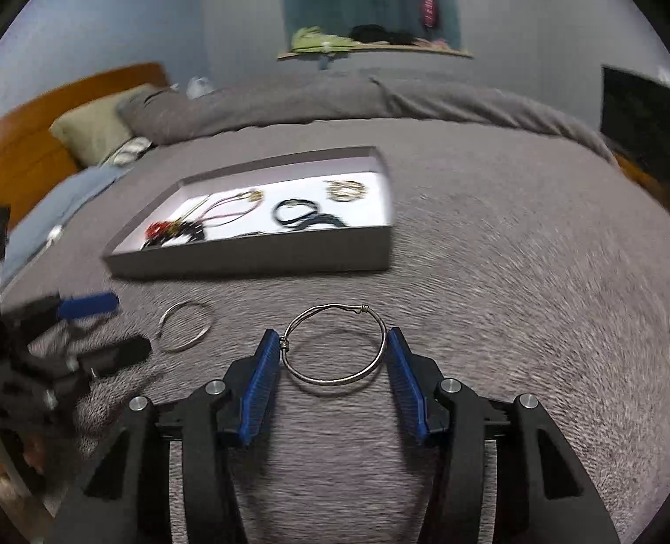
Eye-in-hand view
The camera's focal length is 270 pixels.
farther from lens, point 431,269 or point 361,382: point 431,269
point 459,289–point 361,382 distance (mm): 87
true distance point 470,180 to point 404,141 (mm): 201
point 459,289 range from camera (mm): 158
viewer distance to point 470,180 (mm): 290
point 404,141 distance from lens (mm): 442
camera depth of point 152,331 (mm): 161
